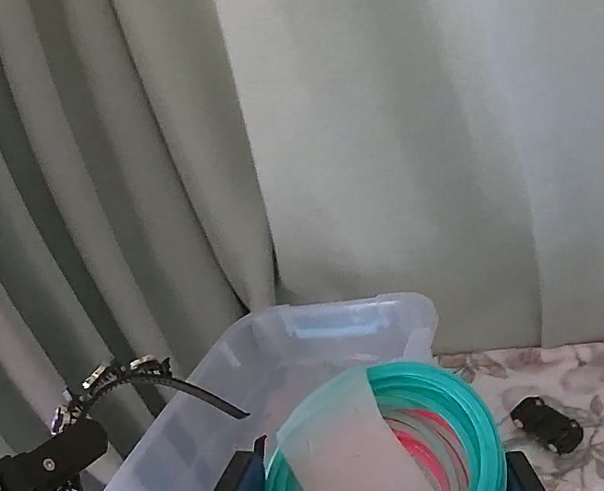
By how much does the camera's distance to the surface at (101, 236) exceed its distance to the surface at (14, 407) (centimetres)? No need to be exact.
About 9 centimeters.
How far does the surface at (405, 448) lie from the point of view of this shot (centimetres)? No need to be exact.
About 11 centimeters from the camera.
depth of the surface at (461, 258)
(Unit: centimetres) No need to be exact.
The surface at (461, 258) sits about 43 centimeters away.
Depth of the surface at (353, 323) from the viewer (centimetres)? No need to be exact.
Around 41 centimeters.
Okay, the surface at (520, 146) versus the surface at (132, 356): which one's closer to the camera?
It's the surface at (520, 146).
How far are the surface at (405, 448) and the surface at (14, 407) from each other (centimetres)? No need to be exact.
It comes to 36 centimeters.
